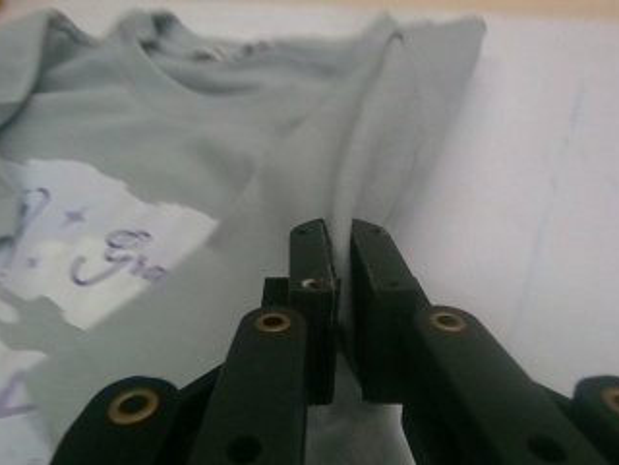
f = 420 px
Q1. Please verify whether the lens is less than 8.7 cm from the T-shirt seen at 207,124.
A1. no

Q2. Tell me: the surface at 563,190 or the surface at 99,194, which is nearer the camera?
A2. the surface at 563,190

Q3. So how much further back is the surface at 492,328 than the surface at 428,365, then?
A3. 5.5 cm

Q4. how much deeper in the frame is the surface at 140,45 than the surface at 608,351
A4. 14.0 cm

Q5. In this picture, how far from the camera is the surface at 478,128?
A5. 16.8 cm

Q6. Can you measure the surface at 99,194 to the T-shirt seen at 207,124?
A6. 5.9 cm

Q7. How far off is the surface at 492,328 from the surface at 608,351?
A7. 2.8 cm

